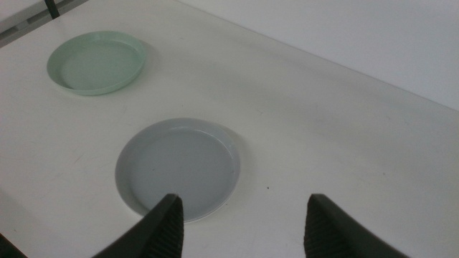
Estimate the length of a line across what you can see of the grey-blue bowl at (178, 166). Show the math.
Real size ≈ 18.6 cm
Edges: (118, 160), (238, 177)
Size in the image = √((238 − 118)² + (177 − 160)²) = 121 px
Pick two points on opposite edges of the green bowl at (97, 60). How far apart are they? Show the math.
Real size ≈ 18.6 cm
Edges: (48, 73), (145, 53)
Size in the image = √((145 − 48)² + (73 − 53)²) = 99 px
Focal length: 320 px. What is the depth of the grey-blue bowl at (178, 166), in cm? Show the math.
Distance from the camera = focal length × real size ÷ size in the image = 320 × 18.6 ÷ 121 = 49.2 cm
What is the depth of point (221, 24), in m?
0.74
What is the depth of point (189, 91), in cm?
61.5
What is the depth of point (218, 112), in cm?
58.3
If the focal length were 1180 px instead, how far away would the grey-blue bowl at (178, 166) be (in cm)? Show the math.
Distance from the camera = focal length × real size ÷ size in the image = 1180 × 18.6 ÷ 121 = 181.4 cm
